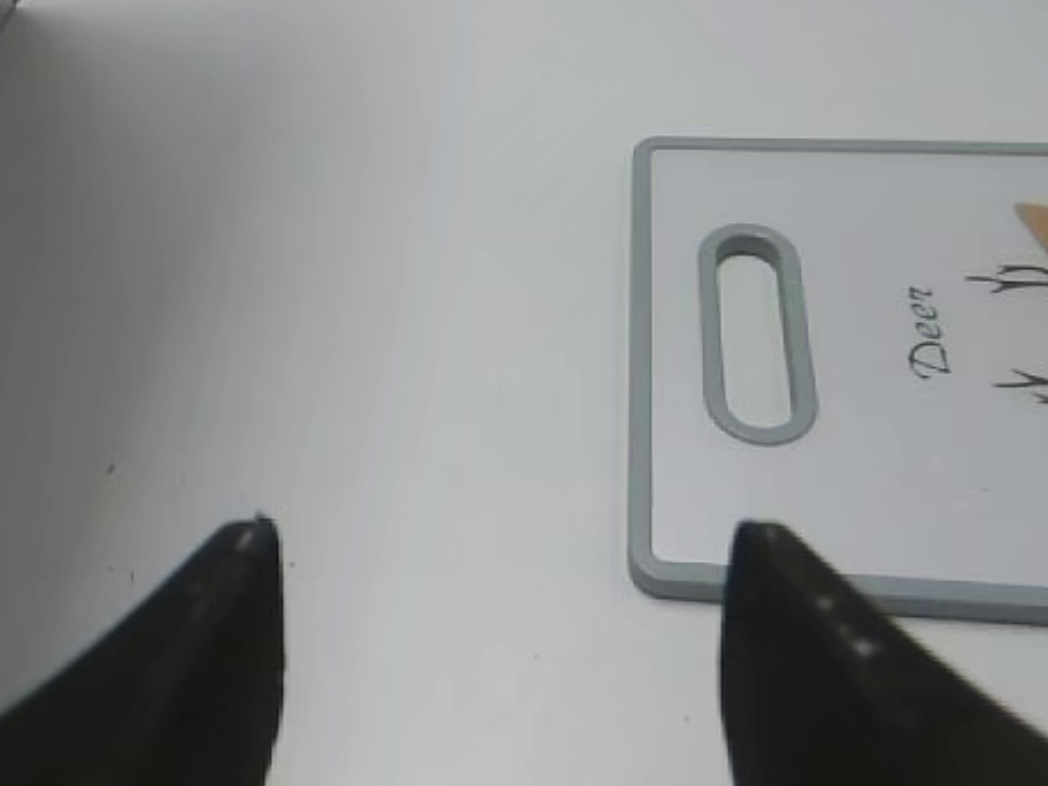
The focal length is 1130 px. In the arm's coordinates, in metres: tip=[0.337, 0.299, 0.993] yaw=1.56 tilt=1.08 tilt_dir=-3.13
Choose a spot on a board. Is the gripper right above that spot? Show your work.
Board: at (933, 469)
Spot straight below the gripper: below the image
Error right in the image ~ 0.149 m
Error up in the image ~ 0.168 m
Image right, in the arm's axes = (cos(yaw), sin(yaw)) = (cos(1.56), sin(1.56)) = (0.011, 1.000)
Image up, in the arm's axes = (-sin(yaw), cos(yaw)) = (-1.000, 0.011)
Move = error right * image right + error up * image up = 0.149 * (0.011, 1.000) + 0.168 * (-1.000, 0.011) = (-0.166, 0.151) m
Target = tip + move = (0.337, 0.299) + (-0.166, 0.151) = (0.171, 0.450) m
Distance to move = sqrt((-0.166)**2 + 0.151**2) = 0.224 m
Lined up (within 0.02 m)? 0.224 >= 0.02, so no
